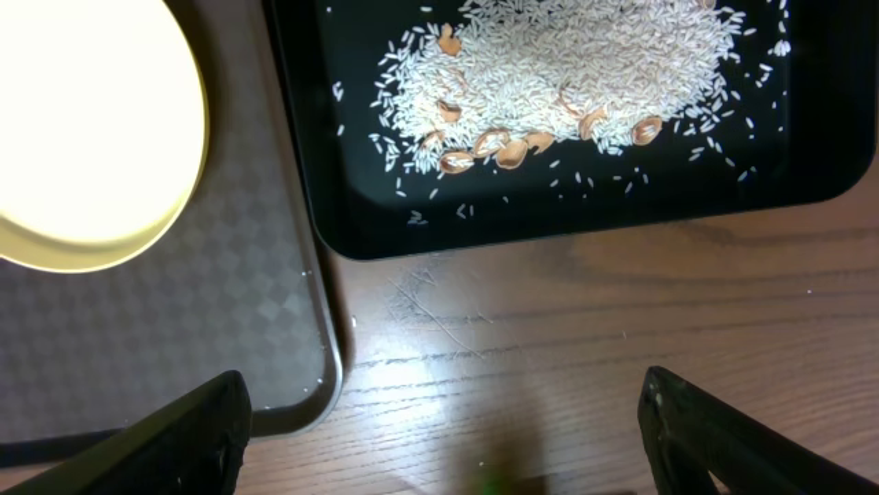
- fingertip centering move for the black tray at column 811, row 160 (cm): right 20.6 / up 1.3
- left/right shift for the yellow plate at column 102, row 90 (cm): left 19.9
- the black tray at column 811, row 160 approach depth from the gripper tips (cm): 17.0
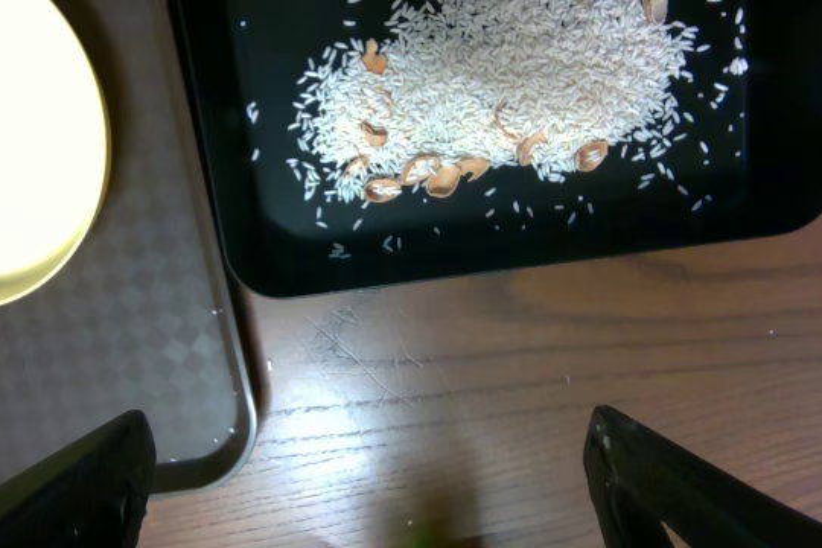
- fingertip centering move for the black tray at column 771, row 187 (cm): right 20.6 / up 0.7
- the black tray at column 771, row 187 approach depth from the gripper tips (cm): 17.1
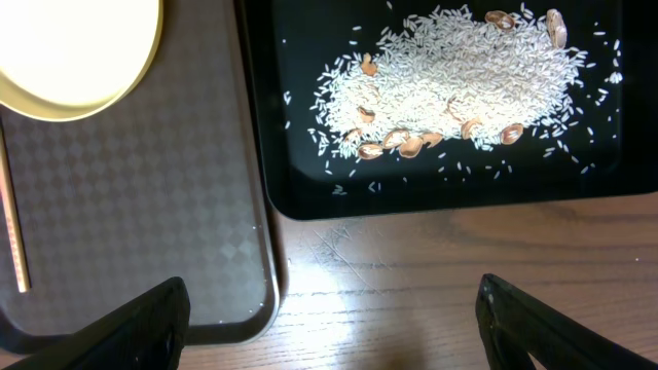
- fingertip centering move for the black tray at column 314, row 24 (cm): left 1.1 / up 7.6
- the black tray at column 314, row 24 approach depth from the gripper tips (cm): 21.5
